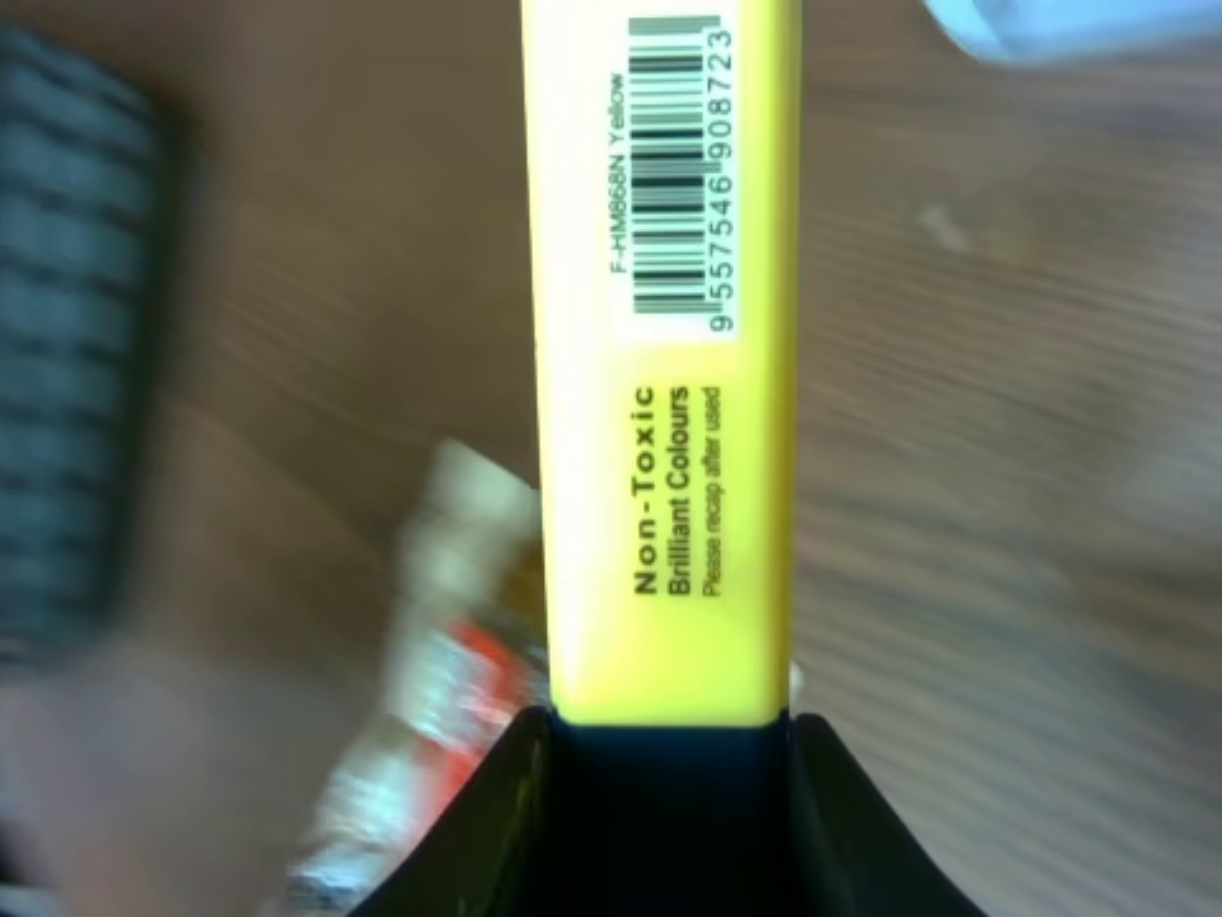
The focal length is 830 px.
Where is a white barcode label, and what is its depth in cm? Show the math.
Pixel: (673, 100)
Endpoints: (609, 171), (737, 171)
Size in the image = 737 - 609 = 128 px
Real size ≈ 1.2 cm
Depth = focal length * real size / size in the image = 830 * 1.2 / 128 = 7.8 cm
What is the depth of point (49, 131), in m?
0.402
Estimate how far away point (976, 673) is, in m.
0.205
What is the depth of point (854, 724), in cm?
22.4
